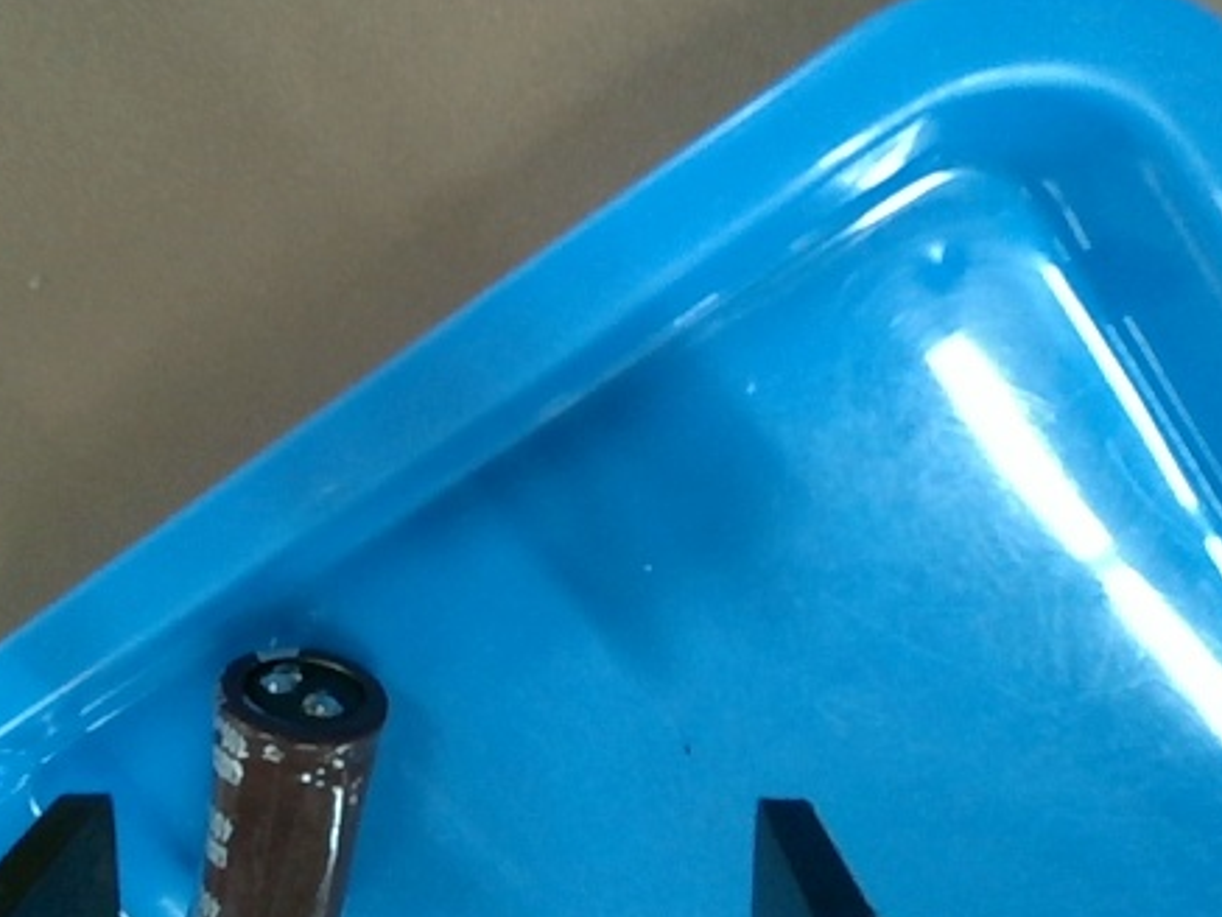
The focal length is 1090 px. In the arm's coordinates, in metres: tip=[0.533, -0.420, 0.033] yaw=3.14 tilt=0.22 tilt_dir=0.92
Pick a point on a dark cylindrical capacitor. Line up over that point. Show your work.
Dark cylindrical capacitor: pixel (300, 714)
Spot straight below the gripper: (473, 736)
Error right in the image ≈ -0.026 m
Error up in the image ≈ 0.013 m
Image right, in the arm's axes = (cos(yaw), sin(yaw)) = (cos(3.14), sin(3.14)) = (-1.000, 0.002)
Image up, in the arm's axes = (-sin(yaw), cos(yaw)) = (-0.002, -1.000)
Move = error right · image right + error up · image up = -0.026 · (-1.000, 0.002) + 0.013 · (-0.002, -1.000) = (0.026, -0.013) m
Goal = tip + move = (0.533, -0.420) + (0.026, -0.013) = (0.559, -0.433) m
Length of the move = √(0.026² + (-0.013)²) = 0.029 m
Lined up before the move (within 0.02 m)? 0.029 ≥ 0.02, so no
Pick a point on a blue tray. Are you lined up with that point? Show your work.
Blue tray: pixel (915, 476)
Spot straight below the gripper: (473, 736)
Error right in the image ≈ 0.074 m
Error up in the image ≈ 0.051 m
Image right, in the arm's axes = (cos(yaw), sin(yaw)) = (cos(3.14), sin(3.14)) = (-1.000, 0.002)
Image up, in the arm's axes = (-sin(yaw), cos(yaw)) = (-0.002, -1.000)
Move = error right · image right + error up · image up = 0.074 · (-1.000, 0.002) + 0.051 · (-0.002, -1.000) = (-0.074, -0.051) m
Goal = tip + move = (0.533, -0.420) + (-0.074, -0.051) = (0.459, -0.471) m
Length of the move = √((-0.074)² + (-0.051)²) = 0.090 m
Lined up (within 0.02 m)? 0.090 ≥ 0.02, so no
